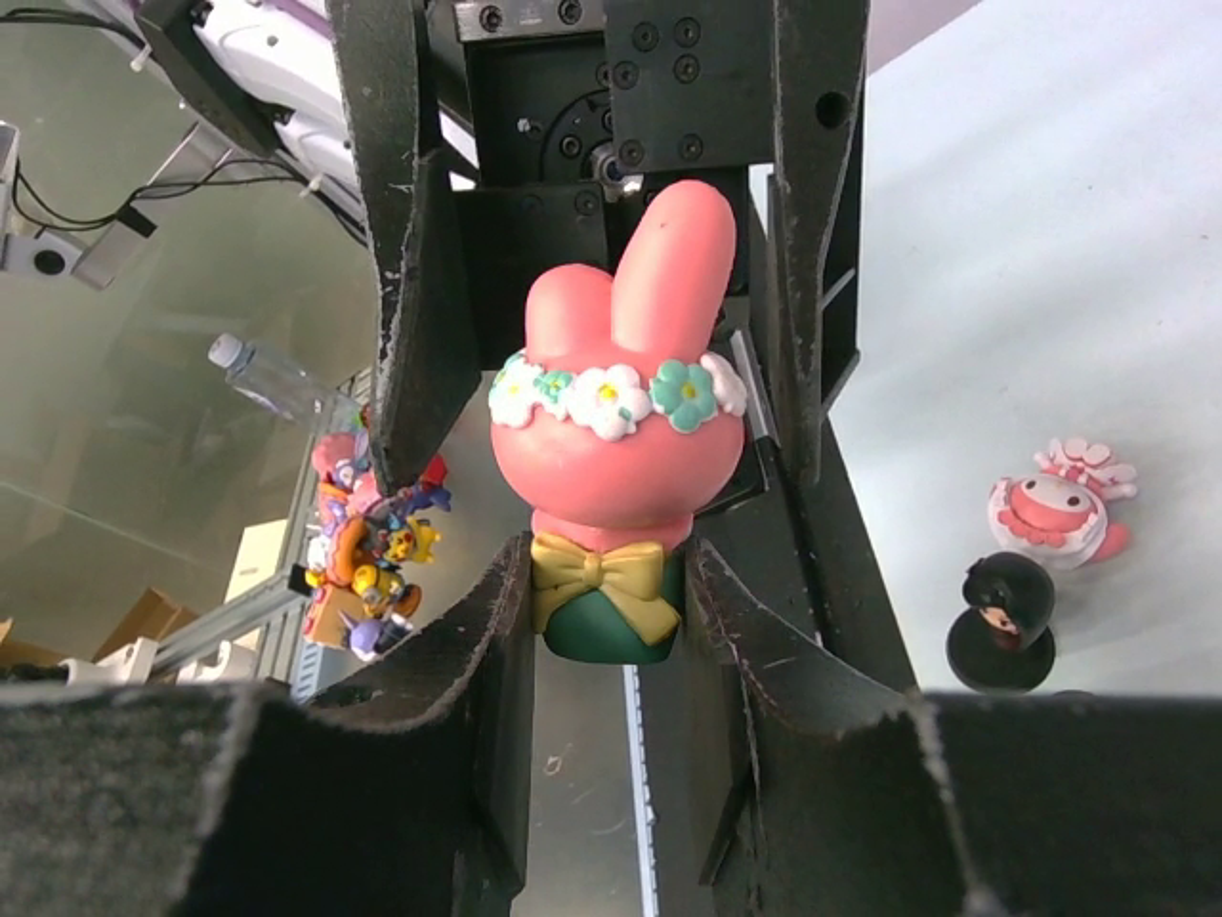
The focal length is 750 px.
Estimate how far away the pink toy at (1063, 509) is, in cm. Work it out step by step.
Real size ≈ 5.9 cm
Edge pixels: (1063, 444), (1063, 568)
Size in the image = 568 - 444 = 124 px
Depth = focal length × real size / size in the image = 750 × 5.9 / 124 = 35.7 cm
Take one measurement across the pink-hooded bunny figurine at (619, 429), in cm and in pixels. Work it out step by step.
Real size ≈ 6.4 cm
Edge pixels: (609, 273), (635, 664)
Size in the image = √((635 - 609)² + (664 - 273)²) = 392 px
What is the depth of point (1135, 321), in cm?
38.5
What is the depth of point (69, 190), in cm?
88.3
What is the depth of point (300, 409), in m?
0.820
